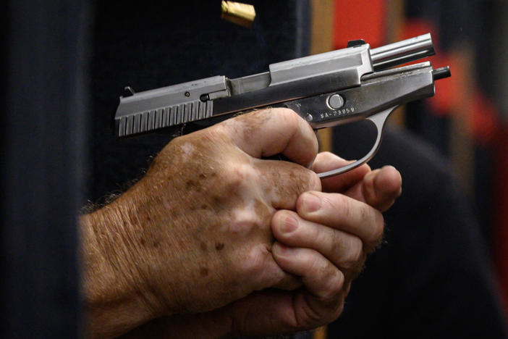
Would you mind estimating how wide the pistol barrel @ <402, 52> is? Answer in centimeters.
1.2 cm.
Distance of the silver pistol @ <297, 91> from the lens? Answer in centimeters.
41.3 cm.
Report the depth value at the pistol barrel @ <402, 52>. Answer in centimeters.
39.3 cm.
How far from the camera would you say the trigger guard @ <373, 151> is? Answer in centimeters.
40.2 cm.
